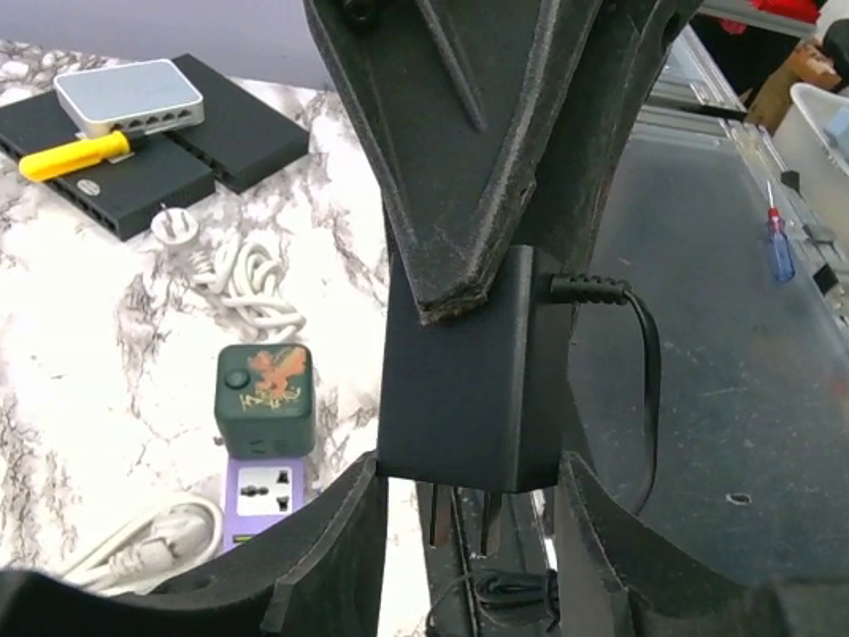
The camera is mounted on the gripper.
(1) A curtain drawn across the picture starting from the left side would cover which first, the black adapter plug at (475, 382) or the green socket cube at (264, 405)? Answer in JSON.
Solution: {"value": "the green socket cube"}
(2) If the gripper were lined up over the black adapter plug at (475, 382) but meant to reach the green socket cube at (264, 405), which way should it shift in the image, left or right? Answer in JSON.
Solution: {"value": "left"}
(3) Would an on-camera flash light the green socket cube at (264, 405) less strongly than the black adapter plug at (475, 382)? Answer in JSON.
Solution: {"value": "yes"}
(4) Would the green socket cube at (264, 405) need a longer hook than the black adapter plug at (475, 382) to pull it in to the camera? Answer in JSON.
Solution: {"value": "yes"}
